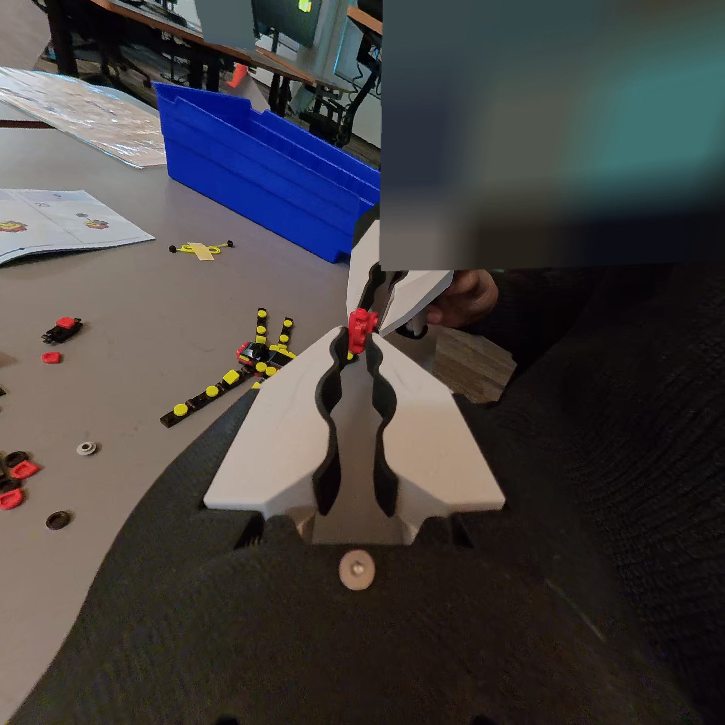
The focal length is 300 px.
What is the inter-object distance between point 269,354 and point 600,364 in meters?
0.257

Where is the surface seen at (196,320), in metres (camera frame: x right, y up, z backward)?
(-0.147, 0.037, -0.269)

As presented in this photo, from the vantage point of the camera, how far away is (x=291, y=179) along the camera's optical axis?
38.4 cm

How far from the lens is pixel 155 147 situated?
481 mm

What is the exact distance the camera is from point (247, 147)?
1.227 ft

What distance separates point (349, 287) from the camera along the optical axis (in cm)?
17.4

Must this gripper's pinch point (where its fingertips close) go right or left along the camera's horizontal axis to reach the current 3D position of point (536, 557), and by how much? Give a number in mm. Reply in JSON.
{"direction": "right", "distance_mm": 32}

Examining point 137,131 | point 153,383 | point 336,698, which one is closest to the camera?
point 336,698

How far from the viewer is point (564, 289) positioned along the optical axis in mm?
327

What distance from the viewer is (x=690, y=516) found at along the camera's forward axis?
0.140 m

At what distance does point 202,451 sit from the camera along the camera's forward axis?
0.075 m

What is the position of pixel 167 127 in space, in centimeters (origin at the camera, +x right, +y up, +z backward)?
(-24.9, 30.0, -38.8)

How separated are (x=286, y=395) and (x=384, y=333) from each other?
8.0cm

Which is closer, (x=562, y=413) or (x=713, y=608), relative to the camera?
(x=713, y=608)

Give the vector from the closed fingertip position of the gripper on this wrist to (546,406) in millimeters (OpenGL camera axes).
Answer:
(153, -51, -101)

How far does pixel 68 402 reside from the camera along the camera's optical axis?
184mm

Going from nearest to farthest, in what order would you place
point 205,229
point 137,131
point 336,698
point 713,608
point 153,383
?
point 336,698
point 713,608
point 153,383
point 205,229
point 137,131

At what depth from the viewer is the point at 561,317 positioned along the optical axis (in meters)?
0.342

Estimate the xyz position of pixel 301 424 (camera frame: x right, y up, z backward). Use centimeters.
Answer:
(-1.6, -1.7, -8.3)

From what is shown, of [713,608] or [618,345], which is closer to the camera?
[713,608]

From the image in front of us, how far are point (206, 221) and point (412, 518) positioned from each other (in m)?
0.443

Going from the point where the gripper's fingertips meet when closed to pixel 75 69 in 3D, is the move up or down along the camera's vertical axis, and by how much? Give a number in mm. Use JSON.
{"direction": "up", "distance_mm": 1583}

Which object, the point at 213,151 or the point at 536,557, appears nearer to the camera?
the point at 536,557

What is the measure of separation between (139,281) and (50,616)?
0.243 meters

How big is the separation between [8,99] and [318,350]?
0.641 m

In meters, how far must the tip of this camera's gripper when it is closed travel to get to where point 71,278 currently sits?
0.260

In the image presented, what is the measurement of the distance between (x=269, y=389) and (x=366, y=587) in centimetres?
6.1
